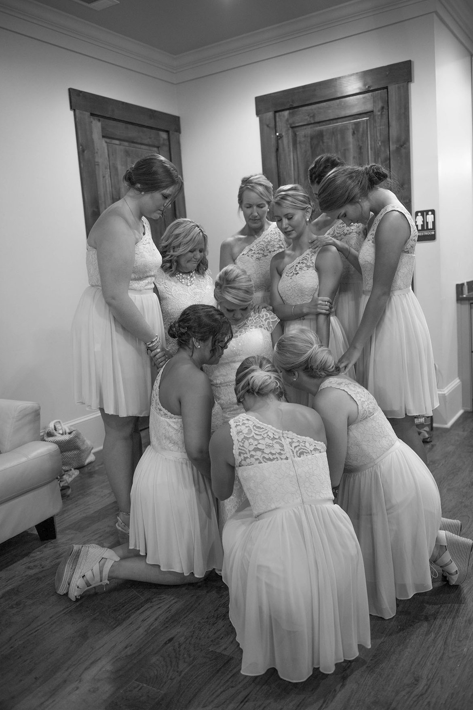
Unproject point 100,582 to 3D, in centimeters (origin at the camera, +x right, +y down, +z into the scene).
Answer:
(-51, 86, 225)

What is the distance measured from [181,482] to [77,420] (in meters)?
2.11

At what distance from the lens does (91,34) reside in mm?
4078

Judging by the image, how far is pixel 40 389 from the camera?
12.8ft

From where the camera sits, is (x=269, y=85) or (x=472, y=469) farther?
(x=269, y=85)

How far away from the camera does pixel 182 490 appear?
2238 millimetres

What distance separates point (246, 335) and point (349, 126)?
2.43 m

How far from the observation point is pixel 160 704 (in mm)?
1700

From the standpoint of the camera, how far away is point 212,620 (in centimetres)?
210

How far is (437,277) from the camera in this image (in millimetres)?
4043

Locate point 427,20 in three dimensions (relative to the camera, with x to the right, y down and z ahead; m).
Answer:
(1.21, -2.12, 3.80)

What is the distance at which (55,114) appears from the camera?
3.89 meters

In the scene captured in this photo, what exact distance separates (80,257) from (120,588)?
8.03 feet

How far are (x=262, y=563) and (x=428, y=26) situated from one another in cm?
360

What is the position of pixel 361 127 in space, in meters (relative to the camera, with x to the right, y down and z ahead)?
(0.87, -1.58, 4.16)

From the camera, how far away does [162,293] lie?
274cm

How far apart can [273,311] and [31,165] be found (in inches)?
80.5

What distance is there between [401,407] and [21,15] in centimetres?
322

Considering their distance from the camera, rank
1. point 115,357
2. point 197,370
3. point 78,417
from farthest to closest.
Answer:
point 78,417, point 115,357, point 197,370

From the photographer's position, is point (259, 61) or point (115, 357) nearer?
point (115, 357)

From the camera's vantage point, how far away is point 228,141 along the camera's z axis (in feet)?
15.7

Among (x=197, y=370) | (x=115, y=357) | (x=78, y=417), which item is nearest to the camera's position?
(x=197, y=370)

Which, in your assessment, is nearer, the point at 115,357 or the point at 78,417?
the point at 115,357
